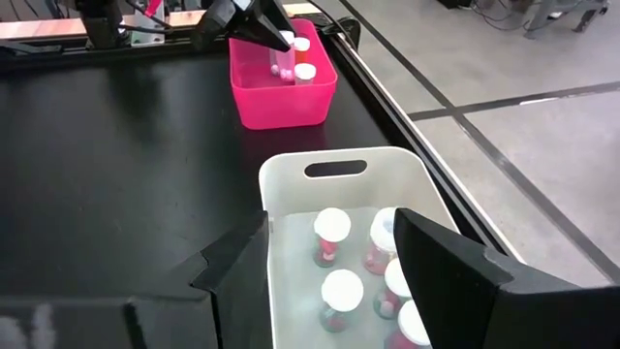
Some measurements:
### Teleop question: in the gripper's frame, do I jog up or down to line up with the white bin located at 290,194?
You'd move down.

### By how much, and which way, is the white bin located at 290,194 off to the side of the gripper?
2.8 cm to the left, roughly.

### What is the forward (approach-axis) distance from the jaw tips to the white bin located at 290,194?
Approx. 17.5 cm.

